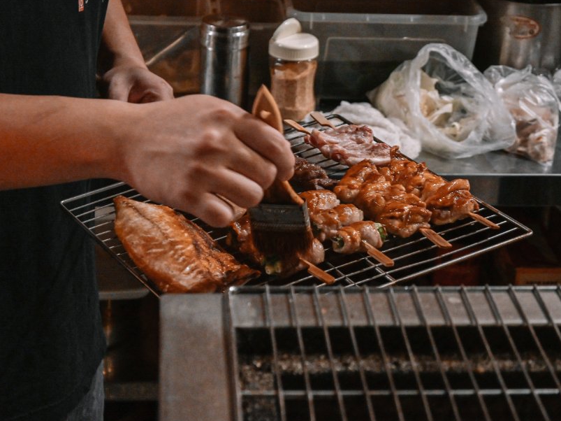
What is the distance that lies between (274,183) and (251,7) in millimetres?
2147

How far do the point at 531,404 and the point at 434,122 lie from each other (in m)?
2.17

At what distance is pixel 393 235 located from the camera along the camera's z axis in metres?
2.03

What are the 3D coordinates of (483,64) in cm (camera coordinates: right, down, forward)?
(89, -64, 340)

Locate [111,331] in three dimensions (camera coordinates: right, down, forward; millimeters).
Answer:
(-702, 500, 3200)

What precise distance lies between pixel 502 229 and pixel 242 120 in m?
1.42

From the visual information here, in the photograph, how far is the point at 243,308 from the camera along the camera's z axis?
103 centimetres

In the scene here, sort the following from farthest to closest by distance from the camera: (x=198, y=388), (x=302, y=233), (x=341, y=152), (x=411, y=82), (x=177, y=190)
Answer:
(x=411, y=82)
(x=341, y=152)
(x=302, y=233)
(x=177, y=190)
(x=198, y=388)

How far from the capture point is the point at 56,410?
6.34 ft

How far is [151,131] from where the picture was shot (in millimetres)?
1246

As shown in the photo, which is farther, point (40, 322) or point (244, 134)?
point (40, 322)

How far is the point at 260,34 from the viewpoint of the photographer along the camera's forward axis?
317 cm

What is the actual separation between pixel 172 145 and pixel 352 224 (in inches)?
32.5

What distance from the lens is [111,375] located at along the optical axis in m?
3.00

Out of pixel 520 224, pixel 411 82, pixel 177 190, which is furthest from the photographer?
pixel 411 82

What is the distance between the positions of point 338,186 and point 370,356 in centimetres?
120

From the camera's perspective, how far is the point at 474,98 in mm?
3029

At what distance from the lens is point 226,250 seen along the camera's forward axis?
194 cm

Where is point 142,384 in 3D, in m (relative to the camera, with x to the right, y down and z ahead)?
(-0.54, 0.68, 3.00)

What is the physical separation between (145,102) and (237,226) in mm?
383

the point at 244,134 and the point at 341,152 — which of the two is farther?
the point at 341,152

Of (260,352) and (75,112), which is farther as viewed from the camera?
(75,112)

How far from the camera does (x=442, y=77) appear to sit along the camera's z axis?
3.18 m
